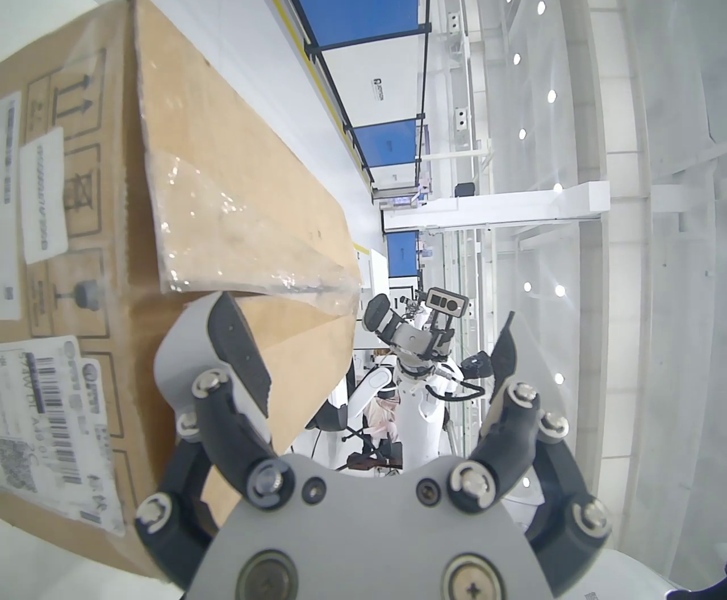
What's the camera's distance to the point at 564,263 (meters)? 4.822 m
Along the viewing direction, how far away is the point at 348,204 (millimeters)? 3822 mm
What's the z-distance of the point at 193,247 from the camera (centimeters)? 9.9 cm
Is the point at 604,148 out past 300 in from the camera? no
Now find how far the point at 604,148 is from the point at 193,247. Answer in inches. 212.1 in
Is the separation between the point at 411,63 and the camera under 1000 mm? no
